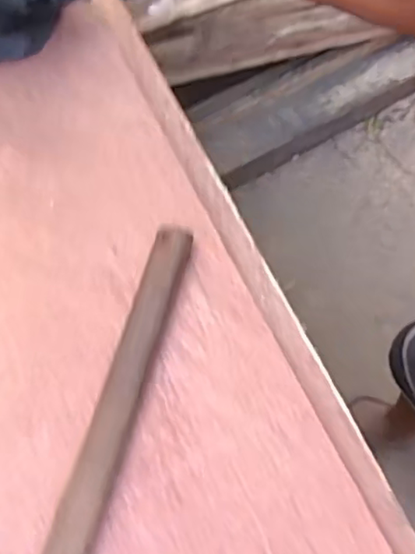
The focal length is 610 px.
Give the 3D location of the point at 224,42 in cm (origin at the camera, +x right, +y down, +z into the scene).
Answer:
(3.8, -51.3, 128.9)

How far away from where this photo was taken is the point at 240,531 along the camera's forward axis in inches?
19.02

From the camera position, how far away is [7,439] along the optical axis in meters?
0.50

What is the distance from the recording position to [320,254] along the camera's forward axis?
1.40 meters

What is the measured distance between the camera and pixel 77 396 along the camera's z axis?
20.18 inches

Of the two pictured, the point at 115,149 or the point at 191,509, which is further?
the point at 115,149

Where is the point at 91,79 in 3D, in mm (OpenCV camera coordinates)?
(-121, -207, 627)

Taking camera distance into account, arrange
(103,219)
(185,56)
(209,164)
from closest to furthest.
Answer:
1. (103,219)
2. (209,164)
3. (185,56)

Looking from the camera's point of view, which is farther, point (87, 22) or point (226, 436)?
point (87, 22)

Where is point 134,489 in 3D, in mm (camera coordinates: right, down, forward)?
(-56, 164, 494)

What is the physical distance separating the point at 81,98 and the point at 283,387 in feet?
1.15

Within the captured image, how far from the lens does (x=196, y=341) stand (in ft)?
1.74

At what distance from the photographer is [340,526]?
18.96 inches

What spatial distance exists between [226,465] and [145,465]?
6.4cm

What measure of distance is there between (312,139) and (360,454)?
3.454ft

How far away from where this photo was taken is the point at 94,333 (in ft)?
1.74

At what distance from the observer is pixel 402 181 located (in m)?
1.45

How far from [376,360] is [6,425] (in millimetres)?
936

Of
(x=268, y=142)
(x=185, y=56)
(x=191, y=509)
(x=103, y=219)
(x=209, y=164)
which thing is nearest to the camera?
(x=191, y=509)

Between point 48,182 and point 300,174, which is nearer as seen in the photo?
point 48,182

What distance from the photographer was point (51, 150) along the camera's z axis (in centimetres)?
59.9

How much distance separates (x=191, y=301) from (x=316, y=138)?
102.6 cm

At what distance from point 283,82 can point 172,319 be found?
1084 millimetres
